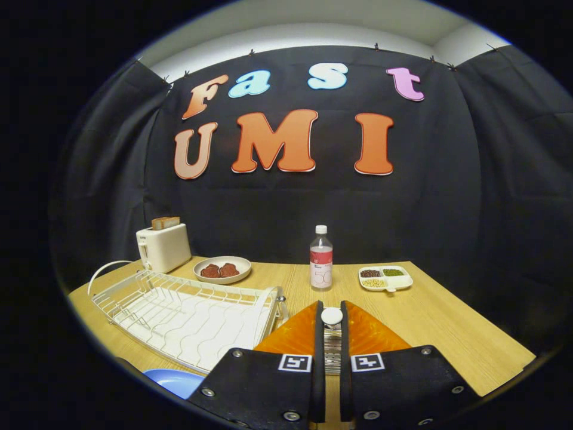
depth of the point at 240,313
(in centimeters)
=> 35 cm.
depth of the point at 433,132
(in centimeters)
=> 59 cm.
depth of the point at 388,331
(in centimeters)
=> 8 cm.
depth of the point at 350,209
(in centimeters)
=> 70 cm.
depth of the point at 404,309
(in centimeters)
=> 32 cm.
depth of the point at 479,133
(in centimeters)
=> 49 cm.
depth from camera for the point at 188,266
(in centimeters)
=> 65 cm.
